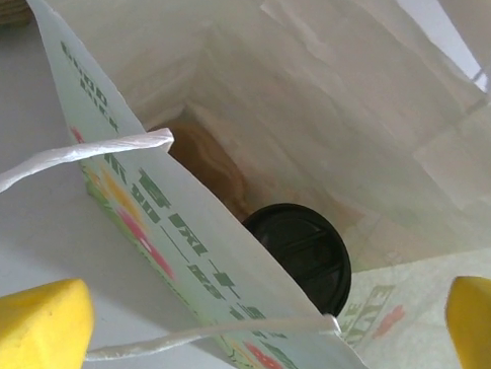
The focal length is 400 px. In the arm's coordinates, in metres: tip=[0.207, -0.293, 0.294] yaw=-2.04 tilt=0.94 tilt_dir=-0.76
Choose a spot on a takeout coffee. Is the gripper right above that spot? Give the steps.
Takeout coffee: pixel (301, 255)
Where the gripper would land: (148, 326)
Error right in the picture ≈ 0.082 m
Error up in the picture ≈ 0.040 m
Picture right, in the arm's axes = (cos(yaw), sin(yaw)) = (cos(-2.04), sin(-2.04)) = (-0.452, -0.892)
Picture up, in the arm's axes = (-sin(yaw), cos(yaw)) = (0.892, -0.452)
Move = error right * picture right + error up * picture up = 0.082 * (-0.452, -0.892) + 0.040 * (0.892, -0.452) = (-0.001, -0.091) m
Target = tip + move = (0.207, -0.293) + (-0.001, -0.091) = (0.206, -0.384) m
Distance to move = sqrt((-0.001)^2 + (-0.091)^2) = 0.091 m
Lined up (within 0.02 m)? 0.091 >= 0.02, so no
